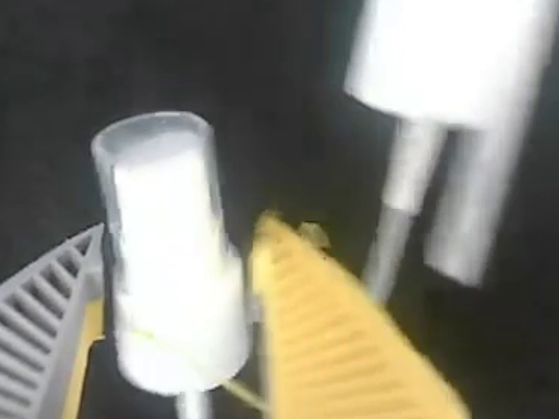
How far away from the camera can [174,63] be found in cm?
11.1

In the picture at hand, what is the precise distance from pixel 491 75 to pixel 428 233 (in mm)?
37

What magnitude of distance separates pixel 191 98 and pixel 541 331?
3.43 inches

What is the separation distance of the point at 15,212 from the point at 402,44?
7.0 centimetres

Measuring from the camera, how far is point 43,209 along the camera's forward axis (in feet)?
0.386

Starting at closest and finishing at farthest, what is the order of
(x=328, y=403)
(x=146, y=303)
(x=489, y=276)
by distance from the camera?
(x=328, y=403), (x=146, y=303), (x=489, y=276)

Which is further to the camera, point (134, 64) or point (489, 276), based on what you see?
point (489, 276)

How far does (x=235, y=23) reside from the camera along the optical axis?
110mm

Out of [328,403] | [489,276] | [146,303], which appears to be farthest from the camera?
[489,276]

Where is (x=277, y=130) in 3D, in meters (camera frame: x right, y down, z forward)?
(0.000, -0.014, 0.120)

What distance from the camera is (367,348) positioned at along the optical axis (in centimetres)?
10.5

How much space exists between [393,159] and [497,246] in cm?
2.9

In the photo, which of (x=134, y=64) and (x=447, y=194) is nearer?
(x=134, y=64)

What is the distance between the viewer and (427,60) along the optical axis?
106mm

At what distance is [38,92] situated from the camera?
0.108m

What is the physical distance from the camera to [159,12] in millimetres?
106

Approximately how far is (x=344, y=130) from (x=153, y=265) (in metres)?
0.041

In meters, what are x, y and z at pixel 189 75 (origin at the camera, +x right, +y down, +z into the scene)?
(-0.015, -0.022, 0.112)

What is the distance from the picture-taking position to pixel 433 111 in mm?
110

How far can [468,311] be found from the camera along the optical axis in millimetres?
147

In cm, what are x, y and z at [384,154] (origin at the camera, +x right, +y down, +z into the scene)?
(1.9, -1.0, 12.7)

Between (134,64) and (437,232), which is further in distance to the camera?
(437,232)
